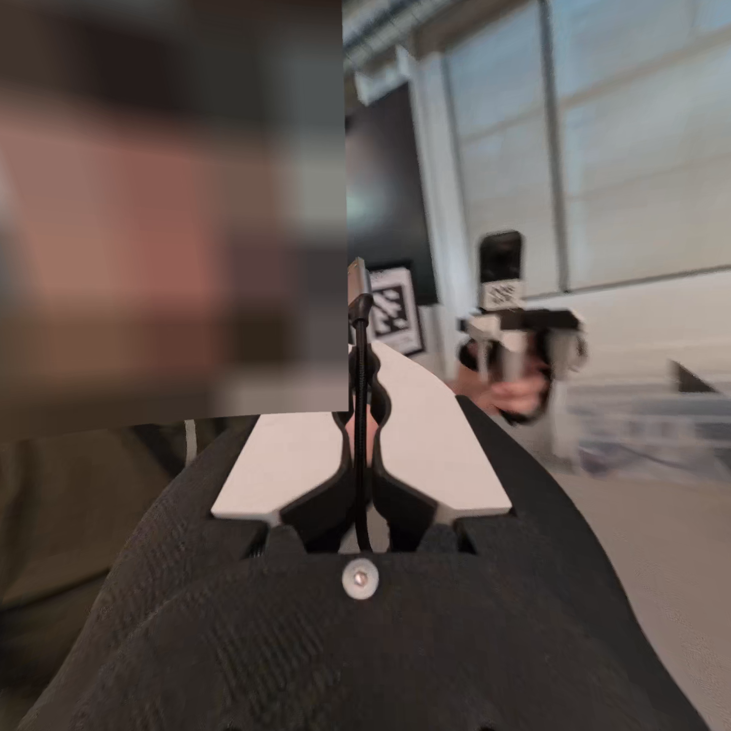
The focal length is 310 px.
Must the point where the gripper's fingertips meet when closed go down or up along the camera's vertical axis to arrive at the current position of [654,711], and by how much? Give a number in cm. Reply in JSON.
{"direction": "down", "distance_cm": 5.3}

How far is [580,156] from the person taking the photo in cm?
225.4

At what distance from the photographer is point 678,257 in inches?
83.82

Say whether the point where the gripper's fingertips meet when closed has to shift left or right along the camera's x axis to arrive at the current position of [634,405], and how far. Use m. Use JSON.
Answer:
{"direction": "right", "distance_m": 0.269}

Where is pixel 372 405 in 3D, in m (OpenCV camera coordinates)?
(0.002, 0.014, 0.106)

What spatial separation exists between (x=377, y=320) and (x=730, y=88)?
2.81 m

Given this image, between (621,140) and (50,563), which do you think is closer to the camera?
(50,563)

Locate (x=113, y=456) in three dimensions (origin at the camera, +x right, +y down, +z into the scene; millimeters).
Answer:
(-236, 85, 287)

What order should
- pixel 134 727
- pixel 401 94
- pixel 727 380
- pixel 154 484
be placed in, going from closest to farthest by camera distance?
1. pixel 134 727
2. pixel 154 484
3. pixel 727 380
4. pixel 401 94

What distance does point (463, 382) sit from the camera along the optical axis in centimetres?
34.9

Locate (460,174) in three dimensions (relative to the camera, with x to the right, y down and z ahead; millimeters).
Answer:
(824, -1659, 2659)

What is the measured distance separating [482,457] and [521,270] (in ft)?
1.03

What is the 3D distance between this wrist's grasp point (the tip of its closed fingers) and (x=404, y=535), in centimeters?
24.2

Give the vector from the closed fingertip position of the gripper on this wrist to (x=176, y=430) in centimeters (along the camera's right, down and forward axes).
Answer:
(-20.4, 7.8, 18.9)

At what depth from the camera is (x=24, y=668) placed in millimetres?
232

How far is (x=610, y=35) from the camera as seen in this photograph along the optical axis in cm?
203.3

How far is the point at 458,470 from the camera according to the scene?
0.238 feet

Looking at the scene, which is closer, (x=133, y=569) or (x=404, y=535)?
(x=133, y=569)

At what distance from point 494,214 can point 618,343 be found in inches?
56.13

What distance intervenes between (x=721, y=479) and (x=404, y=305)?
2.603 feet

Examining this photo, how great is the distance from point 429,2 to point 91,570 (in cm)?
299.6

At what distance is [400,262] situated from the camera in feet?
3.18

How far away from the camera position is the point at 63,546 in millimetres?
247

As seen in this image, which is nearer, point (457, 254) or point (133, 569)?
point (133, 569)

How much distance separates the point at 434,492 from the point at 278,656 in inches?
1.54

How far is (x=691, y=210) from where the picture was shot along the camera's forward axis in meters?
2.05

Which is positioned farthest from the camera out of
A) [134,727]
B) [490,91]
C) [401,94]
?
[490,91]
